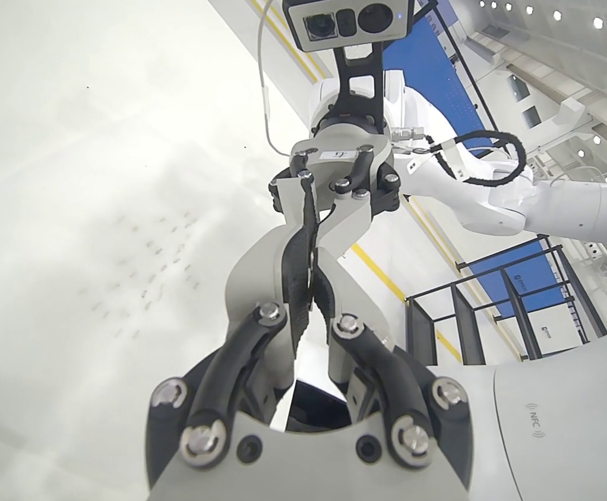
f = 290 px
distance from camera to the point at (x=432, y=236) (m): 3.95
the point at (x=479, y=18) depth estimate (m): 5.49
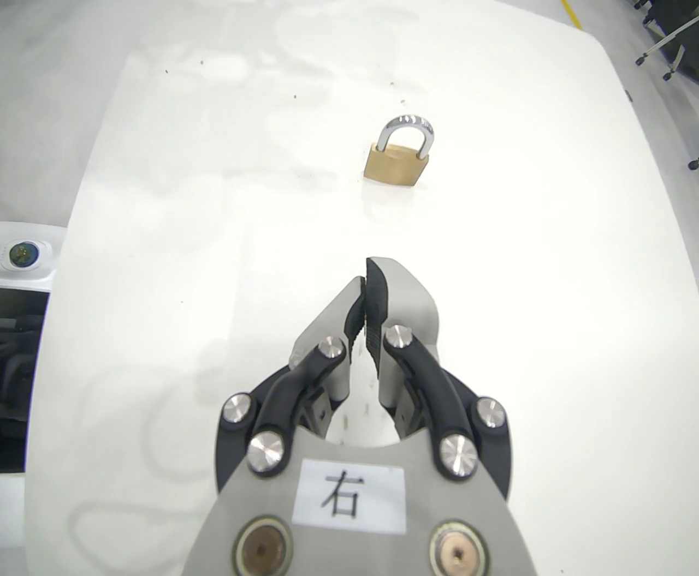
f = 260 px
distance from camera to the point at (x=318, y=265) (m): 0.19
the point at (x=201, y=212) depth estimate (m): 0.19
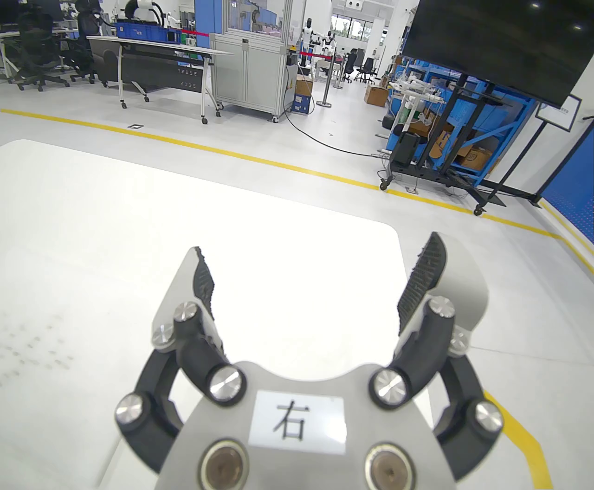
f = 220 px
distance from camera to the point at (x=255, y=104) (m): 2.97
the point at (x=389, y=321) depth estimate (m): 0.33
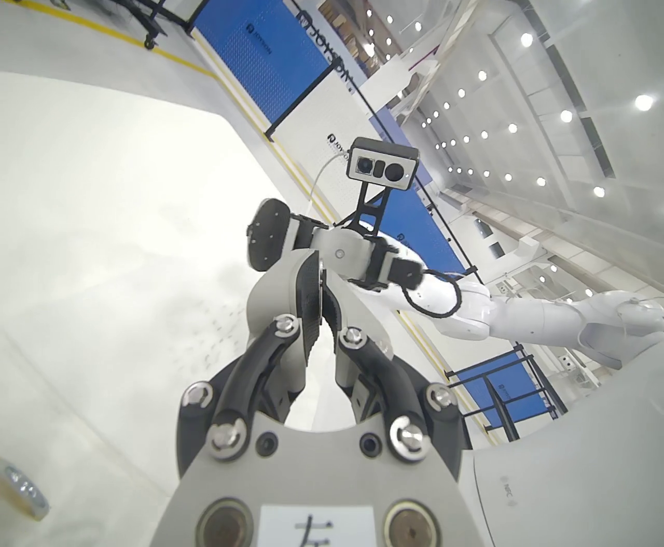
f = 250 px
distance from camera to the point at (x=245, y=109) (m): 2.86
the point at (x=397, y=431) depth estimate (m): 0.06
